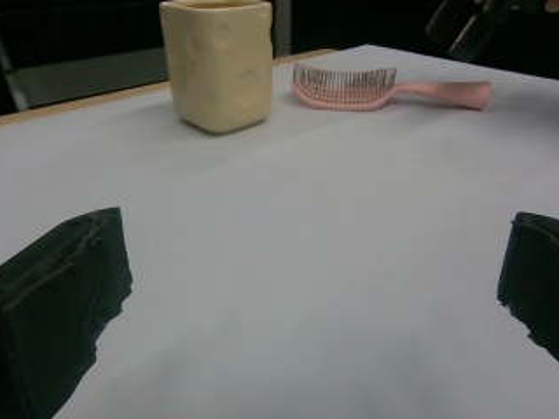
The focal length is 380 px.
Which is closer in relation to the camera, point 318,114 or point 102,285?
point 102,285

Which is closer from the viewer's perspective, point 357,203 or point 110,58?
point 357,203

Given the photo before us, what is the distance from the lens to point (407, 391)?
15.6 cm

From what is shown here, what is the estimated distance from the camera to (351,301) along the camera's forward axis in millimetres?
196

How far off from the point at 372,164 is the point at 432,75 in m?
0.310

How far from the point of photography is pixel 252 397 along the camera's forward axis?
153 mm

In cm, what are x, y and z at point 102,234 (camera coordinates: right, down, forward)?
(-3.7, 0.5, 7.9)

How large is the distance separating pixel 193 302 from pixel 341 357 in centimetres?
7.8

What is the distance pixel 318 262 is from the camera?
220mm

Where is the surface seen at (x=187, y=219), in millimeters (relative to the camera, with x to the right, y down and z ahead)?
(-61, 6, 254)

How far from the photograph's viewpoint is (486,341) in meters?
0.177

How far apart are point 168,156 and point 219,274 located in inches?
6.25

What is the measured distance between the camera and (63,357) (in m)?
0.068

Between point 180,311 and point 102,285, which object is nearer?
point 102,285

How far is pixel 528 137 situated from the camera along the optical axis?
1.228 feet

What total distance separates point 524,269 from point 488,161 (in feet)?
0.934

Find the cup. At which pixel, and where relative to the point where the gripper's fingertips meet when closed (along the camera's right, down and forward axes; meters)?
(219, 60), offset (-0.060, -0.135, 0.209)

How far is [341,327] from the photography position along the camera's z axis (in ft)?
0.598
